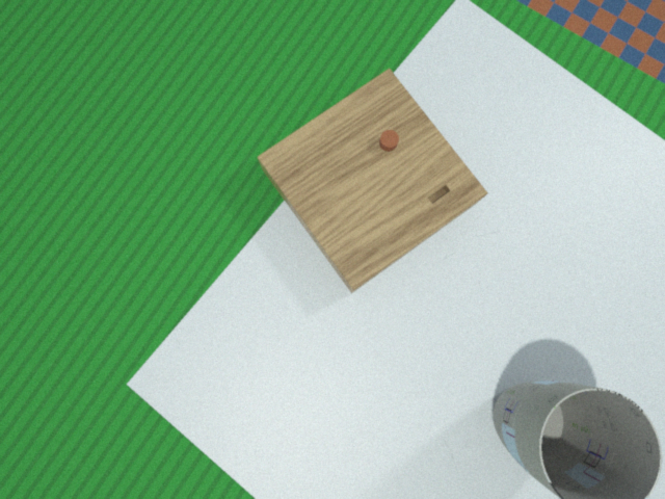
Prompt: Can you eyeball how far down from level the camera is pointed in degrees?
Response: 81

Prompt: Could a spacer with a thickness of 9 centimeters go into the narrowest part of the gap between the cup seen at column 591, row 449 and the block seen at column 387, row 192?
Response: yes

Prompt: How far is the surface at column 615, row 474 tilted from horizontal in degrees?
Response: 88

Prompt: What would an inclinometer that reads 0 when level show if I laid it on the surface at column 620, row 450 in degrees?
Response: 88

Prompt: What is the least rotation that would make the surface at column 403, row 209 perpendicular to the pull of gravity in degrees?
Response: 0

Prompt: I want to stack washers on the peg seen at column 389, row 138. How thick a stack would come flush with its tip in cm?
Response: 1

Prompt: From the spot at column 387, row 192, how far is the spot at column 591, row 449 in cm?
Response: 23

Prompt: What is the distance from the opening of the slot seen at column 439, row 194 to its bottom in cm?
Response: 1

